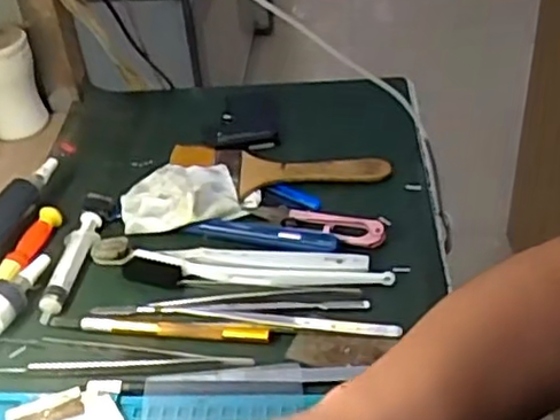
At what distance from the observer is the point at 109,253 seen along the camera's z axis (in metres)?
0.486

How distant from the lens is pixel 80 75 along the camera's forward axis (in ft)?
2.133

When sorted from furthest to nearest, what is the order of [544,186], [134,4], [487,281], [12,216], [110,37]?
[134,4] > [544,186] > [110,37] > [12,216] > [487,281]

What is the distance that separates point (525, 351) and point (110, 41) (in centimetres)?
42.2

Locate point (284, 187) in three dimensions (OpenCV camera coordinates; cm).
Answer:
(0.3, -1.6, 53.3)

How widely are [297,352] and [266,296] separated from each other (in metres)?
0.049

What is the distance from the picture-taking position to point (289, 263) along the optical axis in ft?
1.531

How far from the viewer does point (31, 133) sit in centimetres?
64.7

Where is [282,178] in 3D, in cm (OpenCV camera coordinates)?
(0.2, -2.3, 53.8)

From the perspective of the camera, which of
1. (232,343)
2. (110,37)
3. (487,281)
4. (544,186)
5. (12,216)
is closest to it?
(487,281)

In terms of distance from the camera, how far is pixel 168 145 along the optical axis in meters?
0.582

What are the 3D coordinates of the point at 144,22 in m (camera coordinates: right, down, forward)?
(-0.235, -0.324, 1.264)

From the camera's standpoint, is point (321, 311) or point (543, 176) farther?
point (543, 176)

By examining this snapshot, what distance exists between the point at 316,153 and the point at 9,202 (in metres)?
0.231

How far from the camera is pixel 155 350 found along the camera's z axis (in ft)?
1.376

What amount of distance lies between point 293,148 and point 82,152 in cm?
17.3

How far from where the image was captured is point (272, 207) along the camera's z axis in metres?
0.511

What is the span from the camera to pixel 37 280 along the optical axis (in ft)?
1.563

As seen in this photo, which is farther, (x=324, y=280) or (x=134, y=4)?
(x=134, y=4)

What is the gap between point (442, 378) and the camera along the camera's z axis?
30.9 cm

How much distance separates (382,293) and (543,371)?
120 mm

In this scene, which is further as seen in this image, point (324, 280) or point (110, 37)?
point (110, 37)

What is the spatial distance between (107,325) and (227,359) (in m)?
0.083
